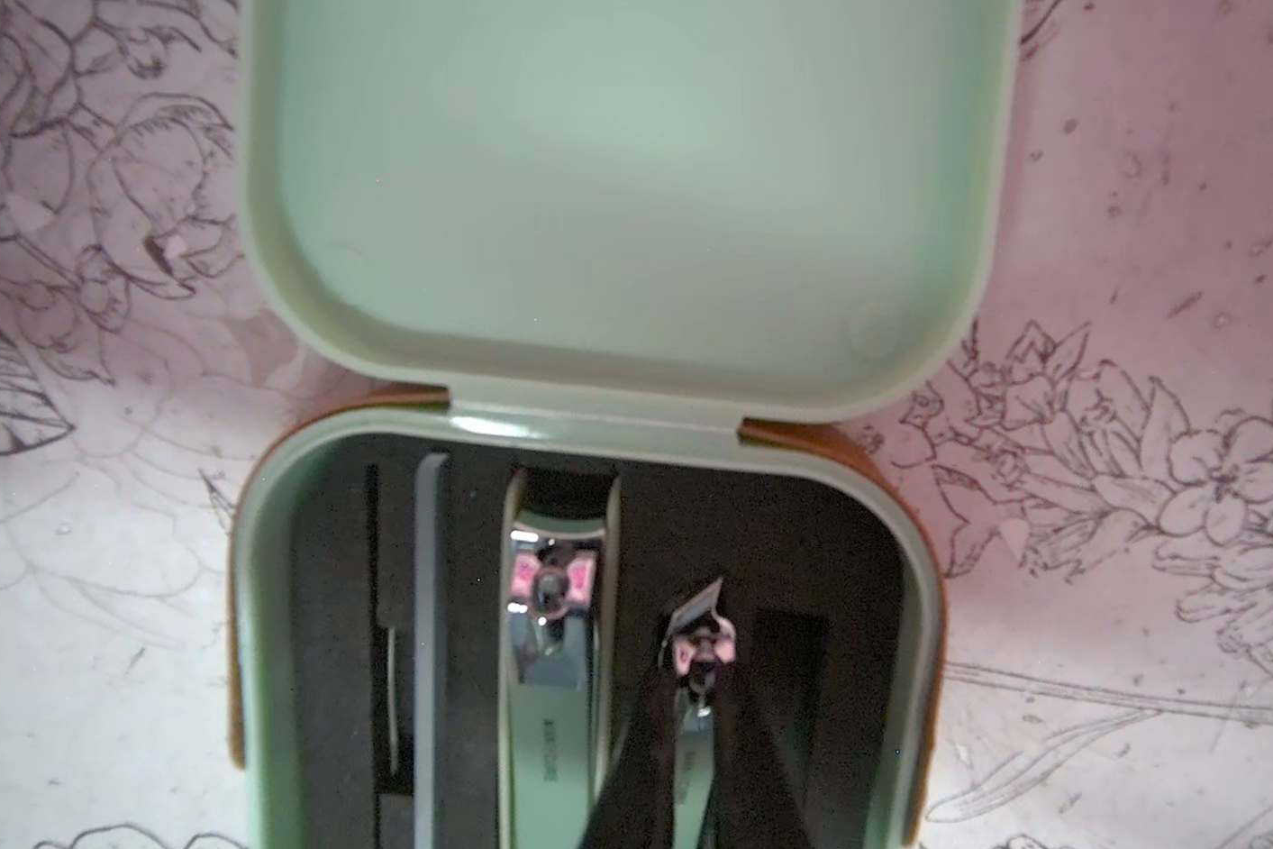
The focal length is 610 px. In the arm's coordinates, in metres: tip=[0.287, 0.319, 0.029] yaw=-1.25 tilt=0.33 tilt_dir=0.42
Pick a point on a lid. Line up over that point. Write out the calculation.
Lid: at (631, 65)
Where the gripper would land: (697, 701)
Error right in the picture ≈ -0.011 m
Error up in the picture ≈ 0.092 m
Picture right, in the arm's axes = (cos(yaw), sin(yaw)) = (cos(-1.25), sin(-1.25)) = (0.315, -0.949)
Picture up, in the arm's axes = (-sin(yaw), cos(yaw)) = (0.949, 0.315)
Move = error right × picture right + error up × picture up = -0.011 × (0.315, -0.949) + 0.092 × (0.949, 0.315) = (0.084, 0.039) m
Goal = tip + move = (0.287, 0.319) + (0.084, 0.039) = (0.371, 0.358) m
Length of the move = √(0.084² + 0.039²) = 0.093 m
Lined up before moving (within 0.02 m)? 0.093 ≥ 0.02, so no
